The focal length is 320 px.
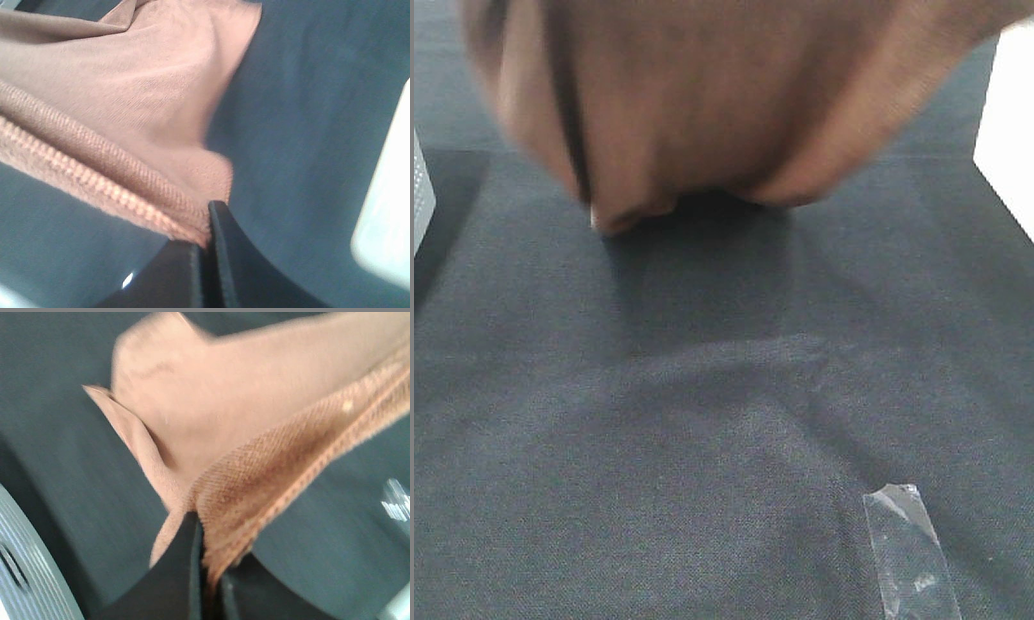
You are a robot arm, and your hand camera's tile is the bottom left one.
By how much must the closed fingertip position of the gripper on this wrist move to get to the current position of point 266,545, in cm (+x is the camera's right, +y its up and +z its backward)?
(8.7, -9.7, -31.8)

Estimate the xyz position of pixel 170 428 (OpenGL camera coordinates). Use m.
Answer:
(-0.049, 0.034, -0.466)

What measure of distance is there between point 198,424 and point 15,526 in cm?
27.5

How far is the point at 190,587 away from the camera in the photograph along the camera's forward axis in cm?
7.1

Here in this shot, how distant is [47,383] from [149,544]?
0.310m

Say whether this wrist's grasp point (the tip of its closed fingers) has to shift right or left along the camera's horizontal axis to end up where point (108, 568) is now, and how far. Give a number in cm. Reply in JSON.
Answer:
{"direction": "left", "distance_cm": 13.5}

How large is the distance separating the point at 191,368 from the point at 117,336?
148 mm

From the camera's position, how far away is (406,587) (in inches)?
16.09

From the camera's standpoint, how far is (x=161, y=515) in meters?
0.461

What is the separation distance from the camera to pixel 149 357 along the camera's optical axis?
1.654 feet

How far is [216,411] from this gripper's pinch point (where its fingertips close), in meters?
0.349

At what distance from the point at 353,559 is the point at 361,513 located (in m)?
0.063

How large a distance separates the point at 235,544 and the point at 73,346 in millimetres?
537

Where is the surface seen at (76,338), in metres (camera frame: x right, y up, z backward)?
(-0.214, 0.191, -0.536)

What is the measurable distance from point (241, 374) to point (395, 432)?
9.17 inches

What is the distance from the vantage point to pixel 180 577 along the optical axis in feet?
0.246

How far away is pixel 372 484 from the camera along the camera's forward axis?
439 mm

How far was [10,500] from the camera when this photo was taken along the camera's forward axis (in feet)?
1.387

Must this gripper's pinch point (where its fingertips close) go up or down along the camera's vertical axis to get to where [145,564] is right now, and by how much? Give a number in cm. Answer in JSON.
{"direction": "down", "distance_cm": 12.8}

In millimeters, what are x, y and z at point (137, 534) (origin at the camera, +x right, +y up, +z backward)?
(-96, -120, -458)

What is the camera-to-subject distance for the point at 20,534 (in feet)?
1.353

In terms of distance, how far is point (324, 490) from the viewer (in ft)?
1.462
